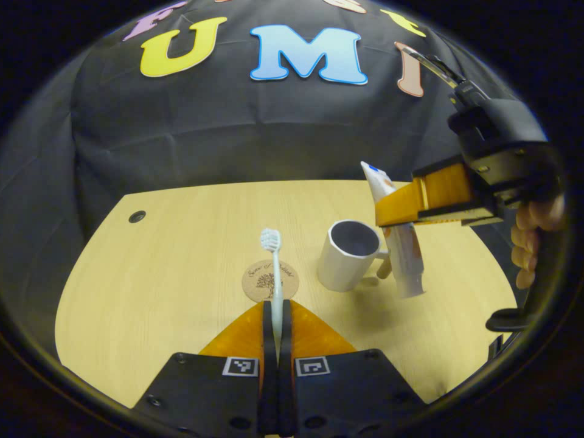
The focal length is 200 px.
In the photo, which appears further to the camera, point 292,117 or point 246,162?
point 246,162

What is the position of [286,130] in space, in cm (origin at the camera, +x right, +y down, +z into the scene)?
(-1.2, -29.3, 50.8)

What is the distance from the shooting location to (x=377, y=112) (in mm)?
483

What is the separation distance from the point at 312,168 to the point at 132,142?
24.12 inches

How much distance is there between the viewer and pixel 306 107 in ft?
1.54

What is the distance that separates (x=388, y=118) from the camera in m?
0.50

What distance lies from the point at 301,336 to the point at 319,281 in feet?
0.78

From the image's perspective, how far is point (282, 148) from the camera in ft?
1.77

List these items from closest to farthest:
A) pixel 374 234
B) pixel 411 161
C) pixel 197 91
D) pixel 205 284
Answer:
pixel 374 234
pixel 205 284
pixel 197 91
pixel 411 161

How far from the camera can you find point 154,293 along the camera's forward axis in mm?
254

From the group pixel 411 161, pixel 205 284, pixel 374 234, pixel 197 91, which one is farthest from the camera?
pixel 411 161

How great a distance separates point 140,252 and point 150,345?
24.0cm

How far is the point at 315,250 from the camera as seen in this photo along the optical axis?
372 millimetres

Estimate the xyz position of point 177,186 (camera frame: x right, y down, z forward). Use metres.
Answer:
(-0.384, -0.128, 0.563)

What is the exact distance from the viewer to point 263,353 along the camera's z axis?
68 mm

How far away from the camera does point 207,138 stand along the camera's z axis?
488 millimetres

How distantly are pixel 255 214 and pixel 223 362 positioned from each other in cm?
41.4

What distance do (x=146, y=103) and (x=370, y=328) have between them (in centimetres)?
83.4

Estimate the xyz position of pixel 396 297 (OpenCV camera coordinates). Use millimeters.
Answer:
(195, 159, 288)

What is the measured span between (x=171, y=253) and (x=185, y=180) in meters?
0.34

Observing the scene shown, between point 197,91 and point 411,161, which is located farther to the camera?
point 411,161

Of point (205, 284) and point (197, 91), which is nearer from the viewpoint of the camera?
point (205, 284)

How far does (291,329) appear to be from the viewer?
0.306ft
